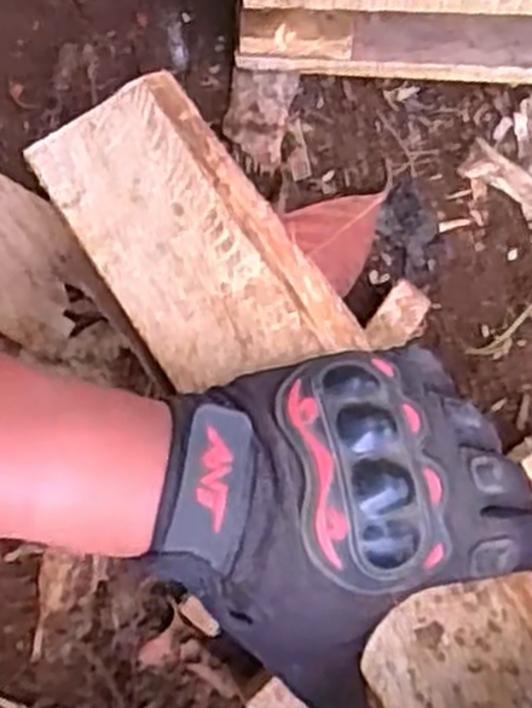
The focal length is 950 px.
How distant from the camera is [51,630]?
1.559 ft

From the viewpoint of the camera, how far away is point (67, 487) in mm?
337

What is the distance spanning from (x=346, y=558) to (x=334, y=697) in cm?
7.5

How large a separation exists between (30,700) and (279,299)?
0.21 metres

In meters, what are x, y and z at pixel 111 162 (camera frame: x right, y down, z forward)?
(-0.071, -0.088, 0.430)

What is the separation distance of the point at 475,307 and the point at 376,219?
0.07 meters

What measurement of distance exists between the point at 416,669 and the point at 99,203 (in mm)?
232

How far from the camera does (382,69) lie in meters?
0.51

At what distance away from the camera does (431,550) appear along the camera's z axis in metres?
0.37

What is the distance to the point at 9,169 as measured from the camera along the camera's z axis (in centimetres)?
50.2

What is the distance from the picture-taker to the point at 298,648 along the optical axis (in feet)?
1.24

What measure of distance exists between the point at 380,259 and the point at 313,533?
20.7cm

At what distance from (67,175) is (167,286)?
69 millimetres

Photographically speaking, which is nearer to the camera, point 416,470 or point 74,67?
point 416,470

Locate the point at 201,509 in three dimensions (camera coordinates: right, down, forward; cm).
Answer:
(-2.2, 5.1, 34.6)

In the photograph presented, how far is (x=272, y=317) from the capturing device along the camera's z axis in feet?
1.38

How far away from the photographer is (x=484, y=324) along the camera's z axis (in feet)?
1.70

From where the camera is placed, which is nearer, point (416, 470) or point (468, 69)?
point (416, 470)

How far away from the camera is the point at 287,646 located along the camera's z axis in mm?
376

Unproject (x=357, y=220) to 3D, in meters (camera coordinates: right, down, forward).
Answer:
(0.050, -0.073, 0.513)
